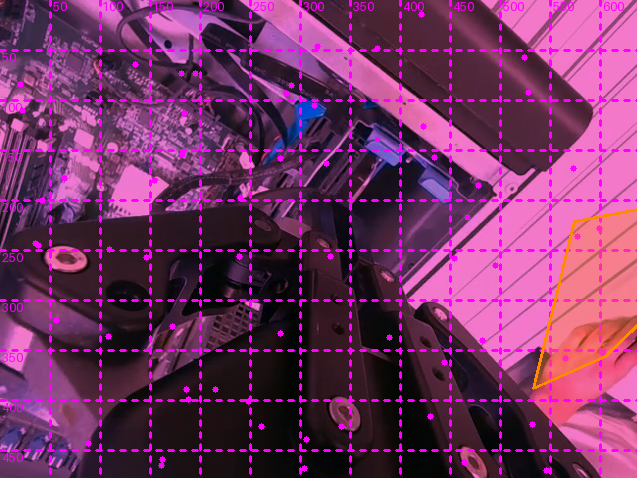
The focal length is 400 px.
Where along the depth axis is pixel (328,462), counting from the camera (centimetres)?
around 6.1 centimeters
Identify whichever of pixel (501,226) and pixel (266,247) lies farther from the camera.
pixel (501,226)
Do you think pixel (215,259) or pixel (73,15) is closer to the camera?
pixel (215,259)
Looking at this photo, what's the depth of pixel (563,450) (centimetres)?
around 8.4 centimeters
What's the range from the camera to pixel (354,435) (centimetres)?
around 6.3 centimeters
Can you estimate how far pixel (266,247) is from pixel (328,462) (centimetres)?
around 6.0 centimeters
